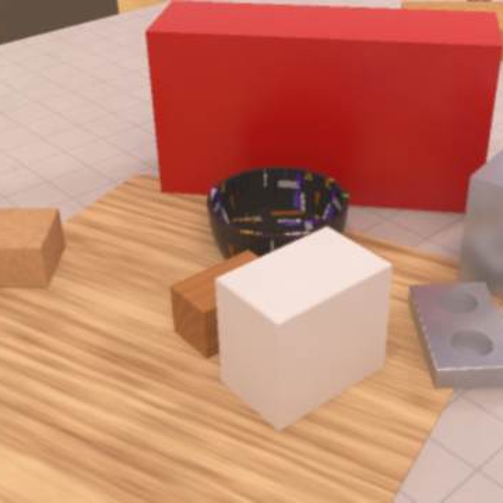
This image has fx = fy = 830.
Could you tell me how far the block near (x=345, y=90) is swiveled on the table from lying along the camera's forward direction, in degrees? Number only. 79
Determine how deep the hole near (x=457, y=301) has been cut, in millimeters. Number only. 6
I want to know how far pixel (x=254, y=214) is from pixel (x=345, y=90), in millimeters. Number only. 94
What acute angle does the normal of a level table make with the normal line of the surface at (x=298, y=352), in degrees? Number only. 90
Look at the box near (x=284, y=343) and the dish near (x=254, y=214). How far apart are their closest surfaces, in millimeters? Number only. 43
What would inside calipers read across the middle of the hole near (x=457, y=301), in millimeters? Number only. 20
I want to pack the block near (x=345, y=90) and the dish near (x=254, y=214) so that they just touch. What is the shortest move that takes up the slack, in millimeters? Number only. 8
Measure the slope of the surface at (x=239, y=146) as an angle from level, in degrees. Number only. 90
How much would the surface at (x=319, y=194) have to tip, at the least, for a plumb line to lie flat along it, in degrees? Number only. 8
